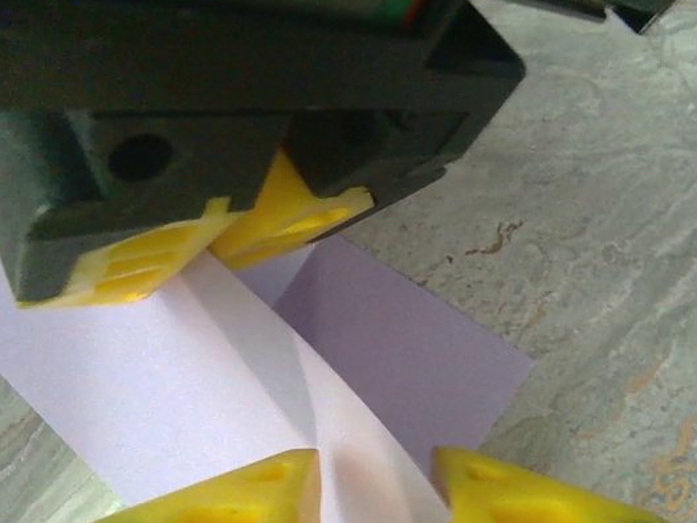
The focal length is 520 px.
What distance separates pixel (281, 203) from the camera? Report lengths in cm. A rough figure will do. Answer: 8 centimeters
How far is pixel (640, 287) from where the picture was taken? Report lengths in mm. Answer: 122 millimeters
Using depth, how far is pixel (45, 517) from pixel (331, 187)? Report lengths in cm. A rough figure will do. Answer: 15 centimeters
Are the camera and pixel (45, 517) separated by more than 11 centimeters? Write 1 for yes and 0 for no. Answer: 1
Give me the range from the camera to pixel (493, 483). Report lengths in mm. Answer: 73 millimeters
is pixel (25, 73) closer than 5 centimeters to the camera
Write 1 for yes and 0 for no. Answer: 1
